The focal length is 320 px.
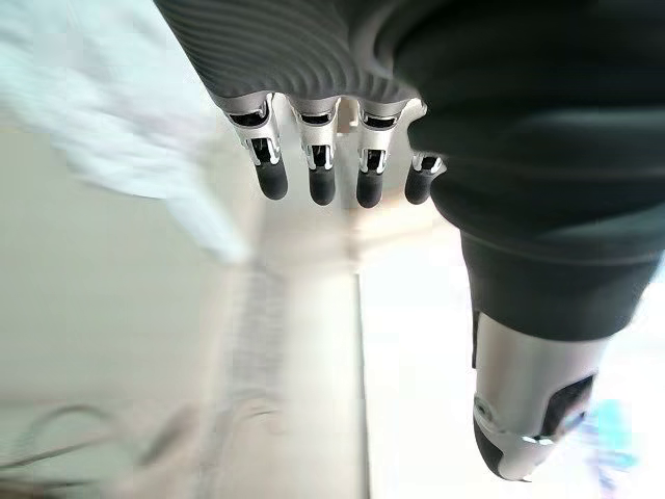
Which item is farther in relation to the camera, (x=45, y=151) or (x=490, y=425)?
(x=45, y=151)

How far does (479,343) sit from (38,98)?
1.314 feet

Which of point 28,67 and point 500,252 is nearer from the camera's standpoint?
point 500,252

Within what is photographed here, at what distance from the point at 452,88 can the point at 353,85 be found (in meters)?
0.032

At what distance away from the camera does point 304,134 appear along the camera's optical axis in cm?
14.6

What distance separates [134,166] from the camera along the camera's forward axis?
36.0 cm

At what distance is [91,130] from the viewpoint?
31.7 cm

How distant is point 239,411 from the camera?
1075 millimetres

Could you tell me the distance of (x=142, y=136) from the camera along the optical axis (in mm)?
363

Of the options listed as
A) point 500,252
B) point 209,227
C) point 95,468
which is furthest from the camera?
point 209,227

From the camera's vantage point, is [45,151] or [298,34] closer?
[298,34]

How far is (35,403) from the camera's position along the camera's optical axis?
285 mm

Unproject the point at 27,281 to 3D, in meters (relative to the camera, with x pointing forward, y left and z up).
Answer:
(0.268, 0.268, -0.012)

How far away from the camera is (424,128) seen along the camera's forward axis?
2.40 inches

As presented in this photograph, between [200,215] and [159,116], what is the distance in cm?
13.0

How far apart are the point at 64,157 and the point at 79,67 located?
84 mm

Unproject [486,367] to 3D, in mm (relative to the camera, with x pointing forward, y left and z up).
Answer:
(69, -31, -22)

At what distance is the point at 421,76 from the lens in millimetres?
56

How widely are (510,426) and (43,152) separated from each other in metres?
0.400

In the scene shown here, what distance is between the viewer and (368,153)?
0.505 ft

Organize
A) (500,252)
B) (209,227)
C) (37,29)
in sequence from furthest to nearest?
(209,227) → (37,29) → (500,252)

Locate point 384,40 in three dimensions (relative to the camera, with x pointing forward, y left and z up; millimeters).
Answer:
(57, -7, 40)

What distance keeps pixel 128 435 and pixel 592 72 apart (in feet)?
1.541
